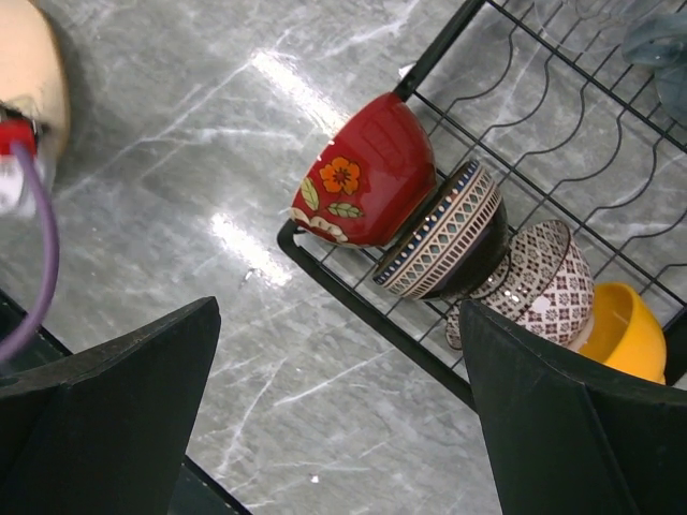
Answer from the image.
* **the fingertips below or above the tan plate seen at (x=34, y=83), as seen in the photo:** below
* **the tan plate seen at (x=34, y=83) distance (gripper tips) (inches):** 16
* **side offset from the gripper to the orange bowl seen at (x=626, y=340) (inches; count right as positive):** +7
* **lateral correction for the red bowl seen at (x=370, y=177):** right
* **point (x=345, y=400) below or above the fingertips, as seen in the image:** below
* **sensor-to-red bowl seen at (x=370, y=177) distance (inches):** 10
